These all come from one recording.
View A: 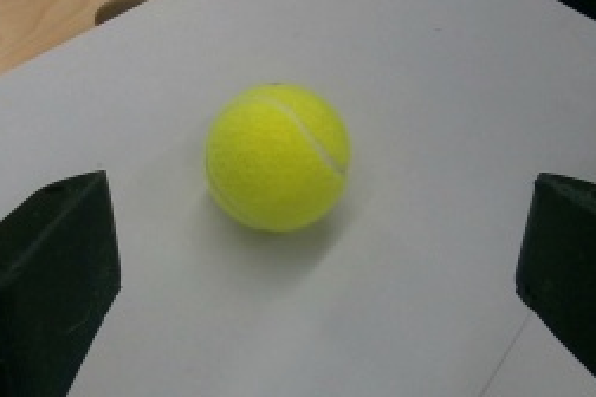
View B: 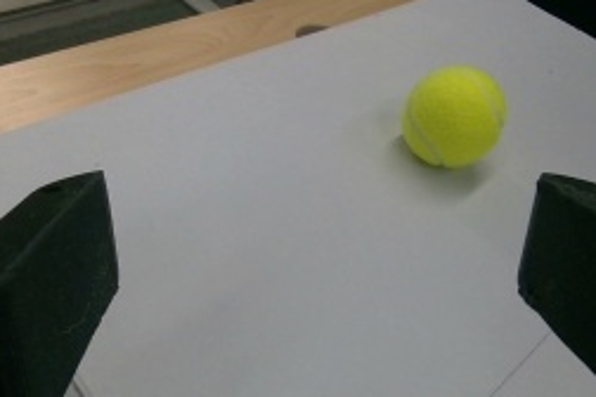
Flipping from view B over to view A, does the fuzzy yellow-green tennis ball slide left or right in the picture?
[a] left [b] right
a
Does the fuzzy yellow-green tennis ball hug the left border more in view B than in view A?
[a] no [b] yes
a
